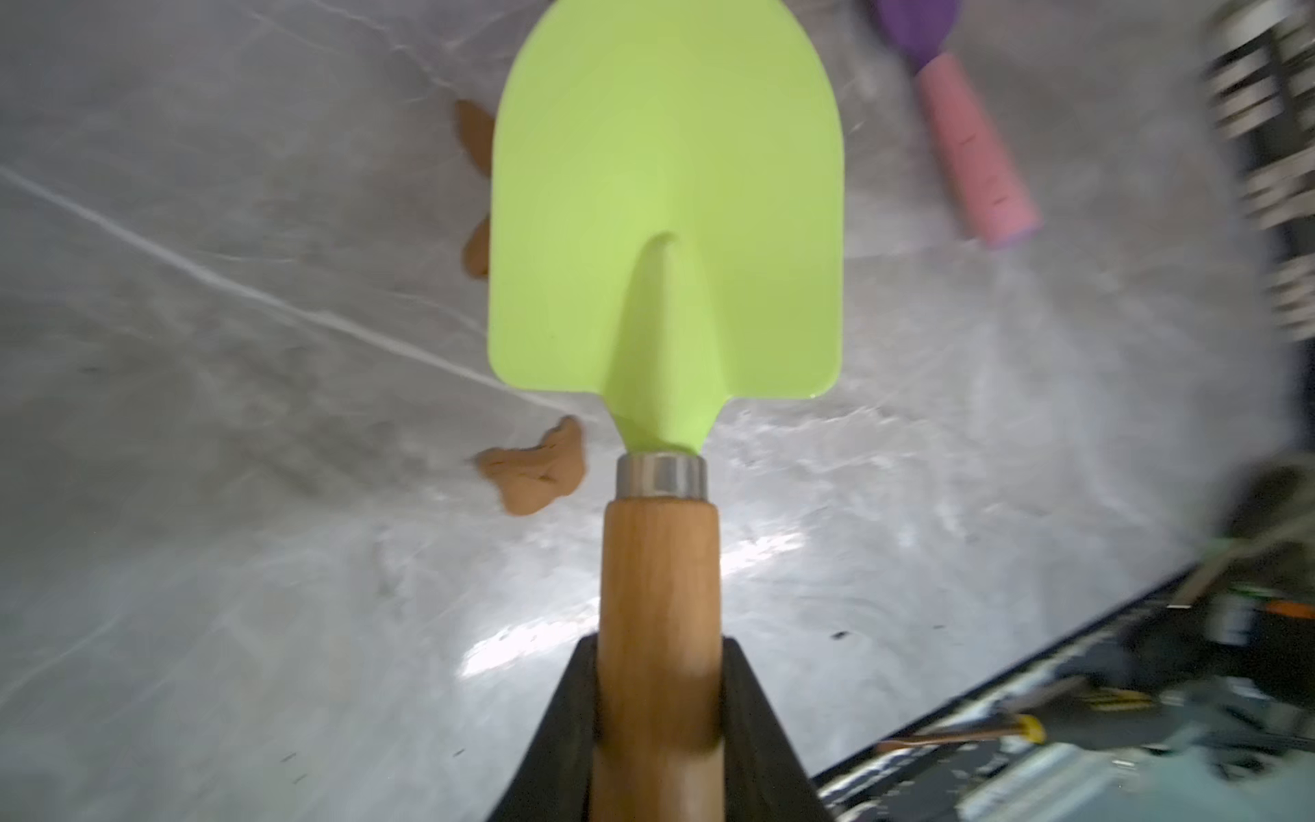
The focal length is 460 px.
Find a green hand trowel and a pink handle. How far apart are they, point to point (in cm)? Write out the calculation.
Green hand trowel: pixel (668, 246), depth ≈ 9.4 cm
Pink handle: pixel (993, 195), depth ≈ 23.7 cm
Difference in the image plane ≈ 18.6 cm
Depth difference = 23.7 - 9.4 = 14.3 cm
Straight-line distance = sqrt(difference in the image plane^2 + depth difference^2) = sqrt(18.6^2 + 14.3^2) = 23.5 cm
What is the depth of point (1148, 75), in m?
0.32
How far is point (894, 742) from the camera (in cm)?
25.7
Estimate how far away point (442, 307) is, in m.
0.20
